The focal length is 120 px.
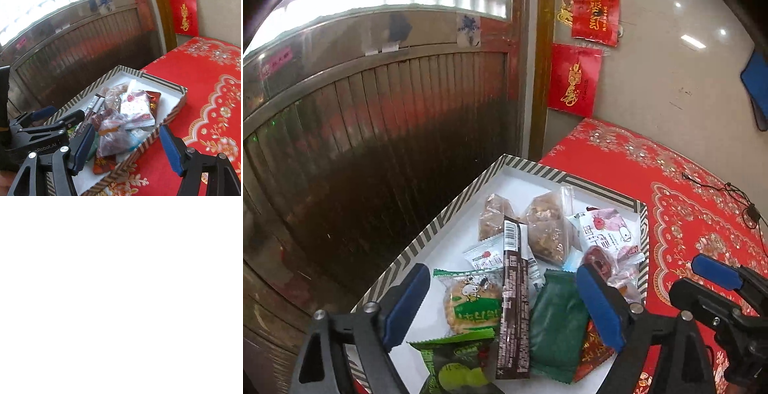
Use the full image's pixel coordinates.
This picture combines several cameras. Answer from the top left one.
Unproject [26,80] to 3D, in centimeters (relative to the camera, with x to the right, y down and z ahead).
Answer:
(-36.0, -6.4, 34.2)

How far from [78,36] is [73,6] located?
0.127 m

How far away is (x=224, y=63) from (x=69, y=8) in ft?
1.893

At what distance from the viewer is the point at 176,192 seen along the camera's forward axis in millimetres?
115

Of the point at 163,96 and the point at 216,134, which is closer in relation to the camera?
the point at 216,134

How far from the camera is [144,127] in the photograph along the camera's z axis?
0.676ft

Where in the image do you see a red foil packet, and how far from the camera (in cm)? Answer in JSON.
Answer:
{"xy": [103, 162], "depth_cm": 17.1}

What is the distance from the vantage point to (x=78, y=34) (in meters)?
0.390

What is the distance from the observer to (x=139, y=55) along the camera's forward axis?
60.4 centimetres

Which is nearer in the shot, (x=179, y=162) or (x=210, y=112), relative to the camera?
(x=179, y=162)

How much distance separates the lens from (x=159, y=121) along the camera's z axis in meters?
0.213

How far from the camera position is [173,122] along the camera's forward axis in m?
0.203

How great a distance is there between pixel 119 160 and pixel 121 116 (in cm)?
7.7

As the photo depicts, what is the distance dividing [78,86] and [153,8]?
1.874 feet

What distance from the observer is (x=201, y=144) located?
15.2cm

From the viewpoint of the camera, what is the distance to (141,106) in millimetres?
194

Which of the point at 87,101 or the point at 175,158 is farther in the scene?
the point at 87,101

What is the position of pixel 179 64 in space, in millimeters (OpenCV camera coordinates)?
(184, -105, 327)
